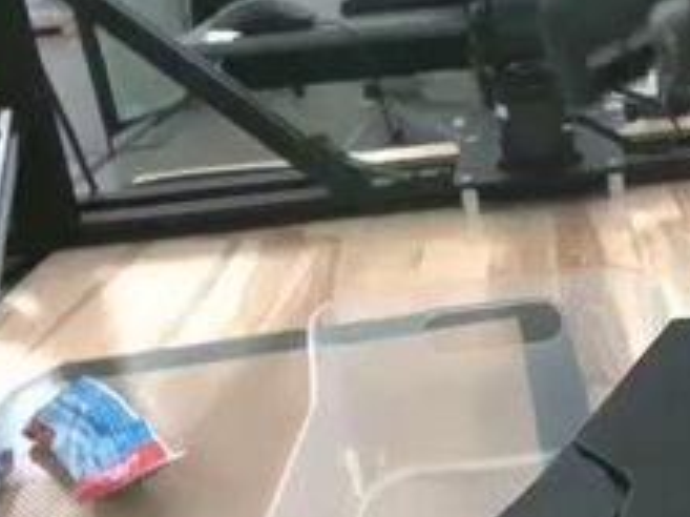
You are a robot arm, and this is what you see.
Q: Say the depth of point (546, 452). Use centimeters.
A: 44.2cm
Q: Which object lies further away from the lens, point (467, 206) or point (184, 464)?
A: point (467, 206)
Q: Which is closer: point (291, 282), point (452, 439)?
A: point (452, 439)
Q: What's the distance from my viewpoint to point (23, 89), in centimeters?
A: 78.8cm
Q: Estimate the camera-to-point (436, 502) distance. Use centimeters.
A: 42.4cm
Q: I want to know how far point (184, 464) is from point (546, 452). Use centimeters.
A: 16.3cm
